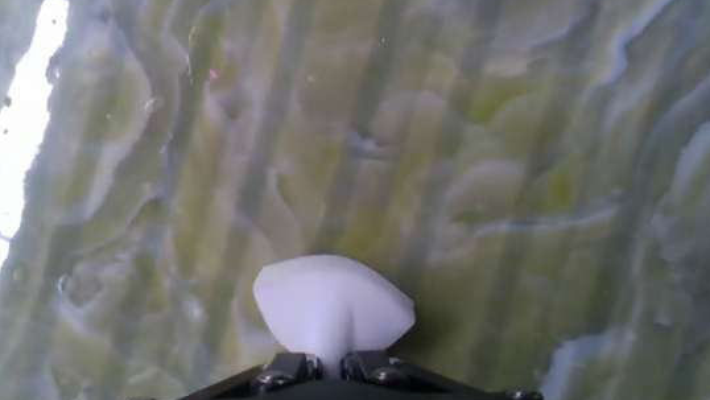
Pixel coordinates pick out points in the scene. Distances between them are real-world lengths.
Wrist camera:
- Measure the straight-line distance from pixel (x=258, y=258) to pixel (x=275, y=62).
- 9.0cm
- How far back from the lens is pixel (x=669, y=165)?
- 25.5cm
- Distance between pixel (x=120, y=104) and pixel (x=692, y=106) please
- 25.2cm
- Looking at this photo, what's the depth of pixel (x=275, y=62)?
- 27.0cm
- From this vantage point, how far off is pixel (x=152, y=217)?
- 27.6cm
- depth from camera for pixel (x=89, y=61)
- 27.8cm
